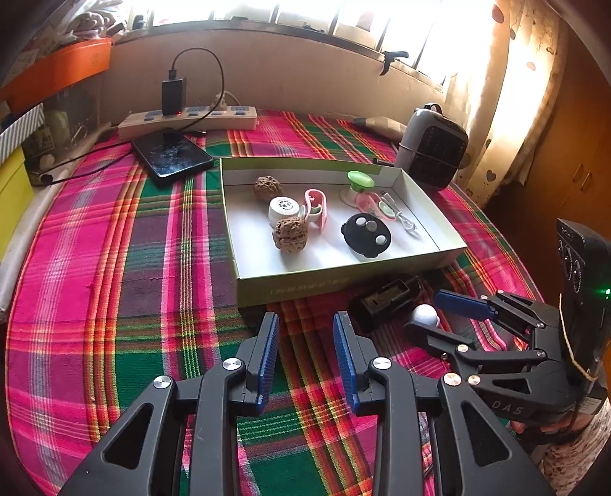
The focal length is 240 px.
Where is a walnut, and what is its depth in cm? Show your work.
Pixel: (268, 188)
Edges: (254, 193), (279, 182)
Apparent span = √((279 - 254)² + (193 - 182)²) = 27 px
Actual span ≈ 2.6 cm
Distance = focal length · actual span / apparent span = 240 · 2.6 / 27 = 23.1 cm
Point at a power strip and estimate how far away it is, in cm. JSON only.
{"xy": [236, 118], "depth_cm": 33.0}
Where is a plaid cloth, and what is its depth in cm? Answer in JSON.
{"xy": [126, 297], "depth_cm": 13.5}
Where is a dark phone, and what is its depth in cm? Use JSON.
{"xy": [170, 157], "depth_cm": 23.9}
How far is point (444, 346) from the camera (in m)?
0.127
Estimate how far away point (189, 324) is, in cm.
13.9
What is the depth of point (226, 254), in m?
0.182
